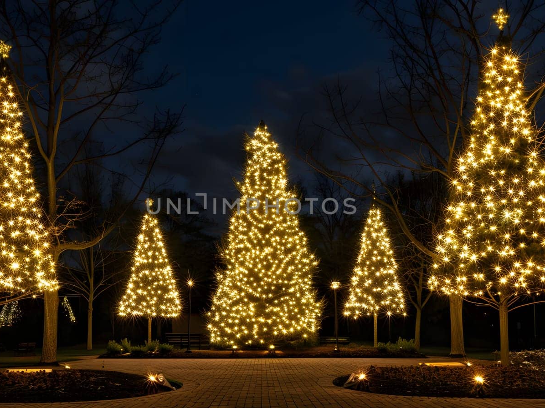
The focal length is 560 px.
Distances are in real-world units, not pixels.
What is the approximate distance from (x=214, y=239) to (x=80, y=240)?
525 inches

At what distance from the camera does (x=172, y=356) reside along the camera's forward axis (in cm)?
2150

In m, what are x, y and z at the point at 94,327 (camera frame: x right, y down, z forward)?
(-12.72, 8.84, 39.51)

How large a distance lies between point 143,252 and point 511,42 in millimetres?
18934

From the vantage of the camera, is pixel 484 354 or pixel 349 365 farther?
pixel 484 354

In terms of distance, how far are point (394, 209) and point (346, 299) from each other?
59.2ft

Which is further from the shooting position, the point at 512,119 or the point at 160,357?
the point at 160,357

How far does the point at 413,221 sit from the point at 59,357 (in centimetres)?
2015

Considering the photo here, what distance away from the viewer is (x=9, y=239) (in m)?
14.0

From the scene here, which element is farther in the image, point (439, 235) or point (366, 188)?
point (366, 188)

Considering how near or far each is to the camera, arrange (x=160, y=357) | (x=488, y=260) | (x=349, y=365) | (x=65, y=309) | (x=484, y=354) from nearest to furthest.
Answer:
(x=488, y=260) → (x=349, y=365) → (x=160, y=357) → (x=484, y=354) → (x=65, y=309)

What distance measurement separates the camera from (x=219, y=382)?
12.9 metres

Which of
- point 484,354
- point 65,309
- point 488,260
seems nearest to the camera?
point 488,260

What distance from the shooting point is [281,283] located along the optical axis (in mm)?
24020

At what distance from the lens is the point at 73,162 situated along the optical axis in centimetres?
1934

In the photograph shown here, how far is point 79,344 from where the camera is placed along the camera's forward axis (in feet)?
121

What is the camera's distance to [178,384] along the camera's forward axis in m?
12.6

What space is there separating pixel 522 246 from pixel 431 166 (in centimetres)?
651

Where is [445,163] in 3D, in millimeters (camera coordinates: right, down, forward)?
(5987, -1404, 19714)

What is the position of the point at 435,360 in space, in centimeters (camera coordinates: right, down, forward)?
(562, 542, 1962)

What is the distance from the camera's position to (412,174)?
31.0 meters

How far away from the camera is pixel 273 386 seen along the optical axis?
39.7 feet

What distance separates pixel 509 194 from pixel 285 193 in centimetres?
1253
